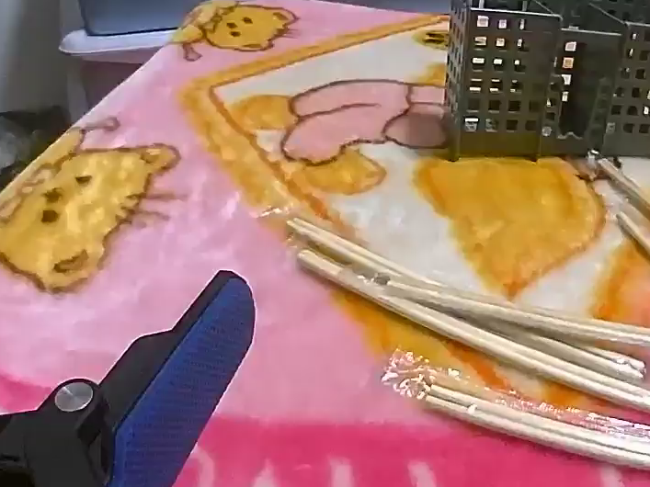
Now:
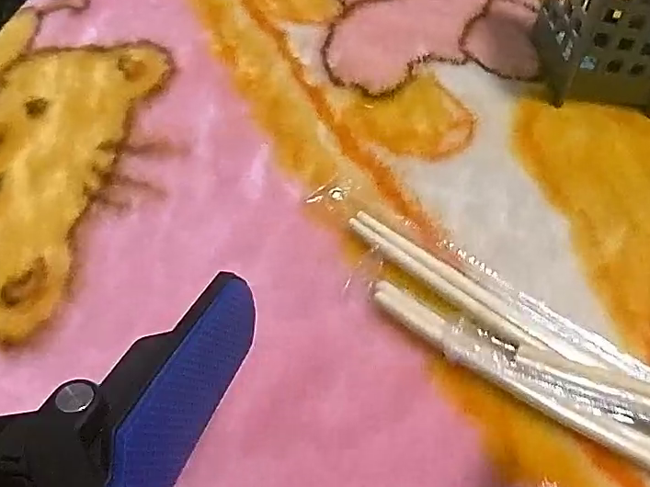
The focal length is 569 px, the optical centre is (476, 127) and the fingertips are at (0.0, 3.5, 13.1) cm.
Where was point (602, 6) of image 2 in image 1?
[465, 78]
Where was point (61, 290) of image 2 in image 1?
[96, 264]
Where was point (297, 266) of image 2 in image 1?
[252, 248]
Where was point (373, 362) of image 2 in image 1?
[294, 292]
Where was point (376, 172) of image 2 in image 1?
[311, 201]
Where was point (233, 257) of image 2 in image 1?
[211, 245]
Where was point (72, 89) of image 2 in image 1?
[107, 170]
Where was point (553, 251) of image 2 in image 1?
[436, 237]
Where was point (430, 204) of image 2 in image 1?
[346, 216]
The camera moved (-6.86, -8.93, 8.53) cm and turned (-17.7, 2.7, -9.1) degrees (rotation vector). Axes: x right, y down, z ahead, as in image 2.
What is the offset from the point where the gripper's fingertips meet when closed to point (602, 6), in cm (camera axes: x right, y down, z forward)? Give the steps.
Same point in image 1: (465, 78)
Lens distortion: small
Corrected for the turn = (465, 78) rotated by (17.7, -2.7, 9.1) degrees = (459, -113)
Shift in x = 459 - 602 = -143 px
Pixels from centre = 459 - 476 = -17 px
Depth = (focal length × move right - pixels from centre × move ahead) / shift = (569 × (-6.86) - (-17) × 8.53) / (-143) = (-3903.34 - (-145.01)) / (-143) = -3758.33 / (-143) = 26.3 cm
Right of the camera ≈ 6.0 cm
Down from the camera ≈ -5.8 cm
From the fingertips = (right, down, depth) - fingertips = (6.0, -5.8, 26.3) - (0.0, 3.5, 13.1) = (6.0, -9.3, 13.2) cm
Would closing now pinch that exact spot? no
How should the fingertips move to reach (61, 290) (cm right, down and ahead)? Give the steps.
Same point in image 1: (96, 264)
Lens distortion: too large to triangulate
Depth by eye ≈ 14.5 cm
Right of the camera ≈ -13.7 cm
Down from the camera ≈ 5.4 cm
From the fingertips = (right, down, depth) - fingertips = (-13.7, 5.4, 14.5) - (0.0, 3.5, 13.1) = (-13.7, 1.9, 1.4) cm
Would closing now pinch that exact spot? no
